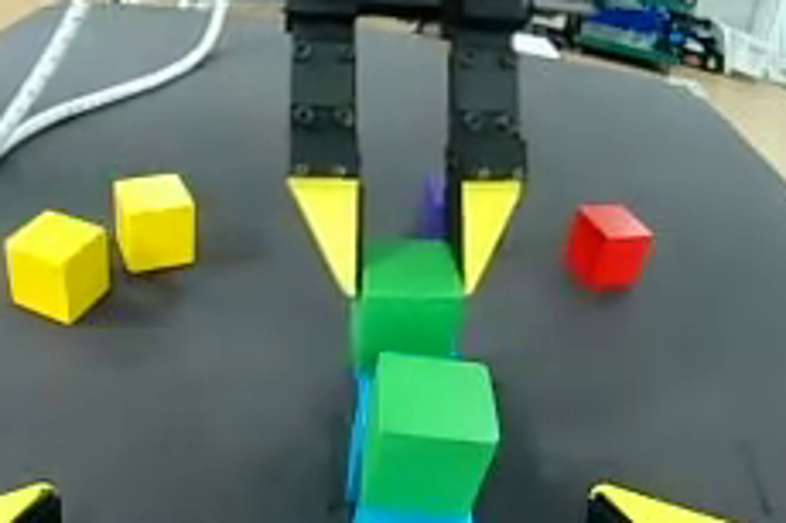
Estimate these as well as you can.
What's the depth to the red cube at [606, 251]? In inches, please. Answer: 13.1 in
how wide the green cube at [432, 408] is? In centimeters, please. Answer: 3.1 cm
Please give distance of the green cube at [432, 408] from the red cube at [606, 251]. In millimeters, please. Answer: 192 mm
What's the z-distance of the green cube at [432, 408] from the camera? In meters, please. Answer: 0.174 m
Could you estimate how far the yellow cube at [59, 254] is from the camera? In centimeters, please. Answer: 25.8 cm
